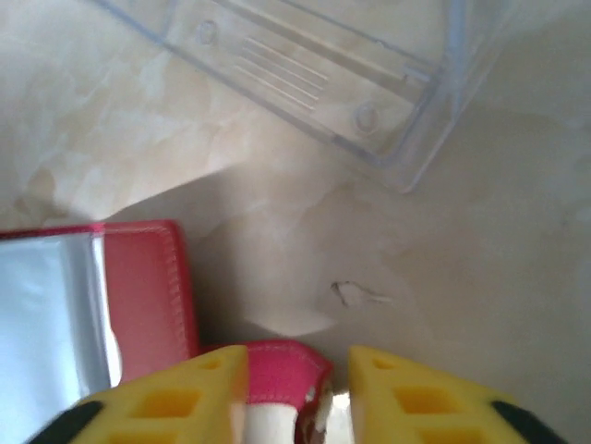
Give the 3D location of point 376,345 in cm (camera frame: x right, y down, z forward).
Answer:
(2.2, 3.3, 10.0)

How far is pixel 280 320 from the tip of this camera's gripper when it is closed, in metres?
0.02

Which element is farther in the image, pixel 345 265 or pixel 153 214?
pixel 153 214

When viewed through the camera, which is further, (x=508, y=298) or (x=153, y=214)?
(x=153, y=214)

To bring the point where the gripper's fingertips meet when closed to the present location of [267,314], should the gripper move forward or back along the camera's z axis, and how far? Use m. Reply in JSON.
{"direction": "forward", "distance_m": 0.023}

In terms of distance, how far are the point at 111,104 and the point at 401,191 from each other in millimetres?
118

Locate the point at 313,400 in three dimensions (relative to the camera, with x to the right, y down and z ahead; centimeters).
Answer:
(0.5, 4.6, 9.5)

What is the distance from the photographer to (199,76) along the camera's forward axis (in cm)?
12.1

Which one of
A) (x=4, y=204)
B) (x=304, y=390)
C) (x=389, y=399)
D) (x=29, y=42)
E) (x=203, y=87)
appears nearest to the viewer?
(x=389, y=399)

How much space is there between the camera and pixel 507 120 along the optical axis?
0.08m

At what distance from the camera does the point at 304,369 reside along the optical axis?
104 millimetres

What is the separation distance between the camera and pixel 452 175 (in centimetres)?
8.7

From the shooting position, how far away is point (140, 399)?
0.07 meters

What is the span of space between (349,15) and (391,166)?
42 millimetres

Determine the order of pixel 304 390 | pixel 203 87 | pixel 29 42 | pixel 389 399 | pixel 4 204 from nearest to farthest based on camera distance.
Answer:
1. pixel 389 399
2. pixel 304 390
3. pixel 203 87
4. pixel 29 42
5. pixel 4 204

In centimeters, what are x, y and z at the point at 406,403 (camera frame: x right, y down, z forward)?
(2.2, 3.5, 7.2)

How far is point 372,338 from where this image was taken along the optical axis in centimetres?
10.0

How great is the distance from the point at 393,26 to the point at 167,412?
0.10 m

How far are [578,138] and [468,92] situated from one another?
0.02 m

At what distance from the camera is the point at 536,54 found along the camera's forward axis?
0.08 meters

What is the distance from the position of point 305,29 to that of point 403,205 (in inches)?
2.22

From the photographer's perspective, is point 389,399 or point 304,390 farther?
point 304,390

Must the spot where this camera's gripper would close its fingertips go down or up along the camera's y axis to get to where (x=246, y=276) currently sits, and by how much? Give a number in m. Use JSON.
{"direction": "up", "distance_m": 0.019}

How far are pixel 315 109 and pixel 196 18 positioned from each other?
5.5 cm

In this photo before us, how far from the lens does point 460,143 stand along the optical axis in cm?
8.6

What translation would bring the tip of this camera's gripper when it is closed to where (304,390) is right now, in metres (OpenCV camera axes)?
(0.002, 0.010, 0.006)

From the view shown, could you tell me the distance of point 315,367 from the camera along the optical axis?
0.10 m
